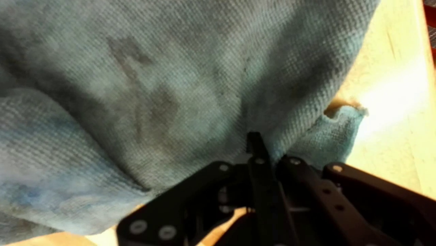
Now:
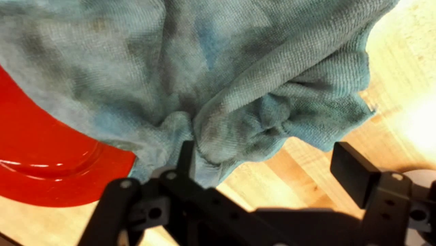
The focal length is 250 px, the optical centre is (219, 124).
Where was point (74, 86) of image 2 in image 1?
out of view
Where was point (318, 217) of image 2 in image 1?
on the gripper
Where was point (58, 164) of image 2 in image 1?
out of view
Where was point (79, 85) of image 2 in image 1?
out of view
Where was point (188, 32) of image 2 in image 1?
out of view
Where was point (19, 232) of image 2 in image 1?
out of view
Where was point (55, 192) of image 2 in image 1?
out of view
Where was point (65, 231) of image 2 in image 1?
out of view
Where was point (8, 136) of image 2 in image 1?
out of view
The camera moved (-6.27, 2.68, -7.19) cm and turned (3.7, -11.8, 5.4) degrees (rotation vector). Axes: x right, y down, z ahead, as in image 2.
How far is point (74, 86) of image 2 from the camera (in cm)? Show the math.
Match in image 1: out of view, so can't triangulate
Estimated depth ≈ 17.5 cm
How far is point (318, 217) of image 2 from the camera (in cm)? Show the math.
Match in image 1: it moves with the camera, so can't triangulate
Estimated depth ≈ 9.1 cm
